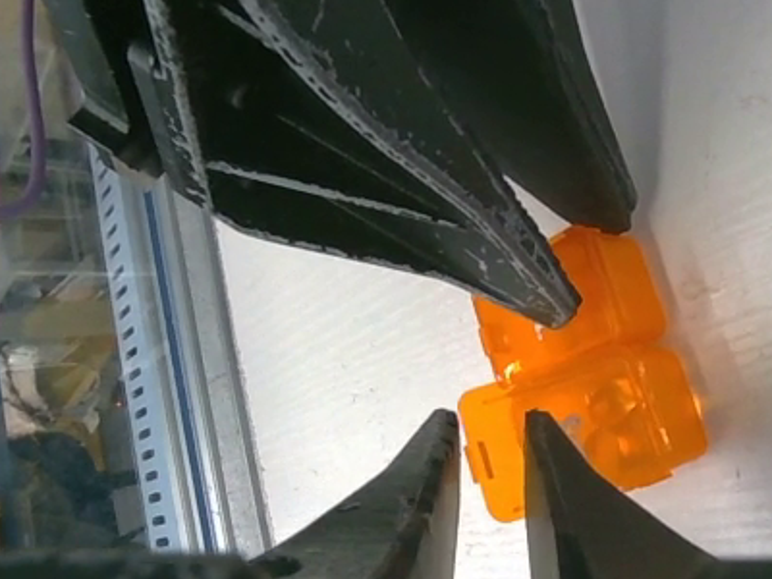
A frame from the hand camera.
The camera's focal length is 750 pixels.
What is the separation between the fingertips and the small translucent orange container at (x=605, y=265)? Round it.
=> 4 cm.
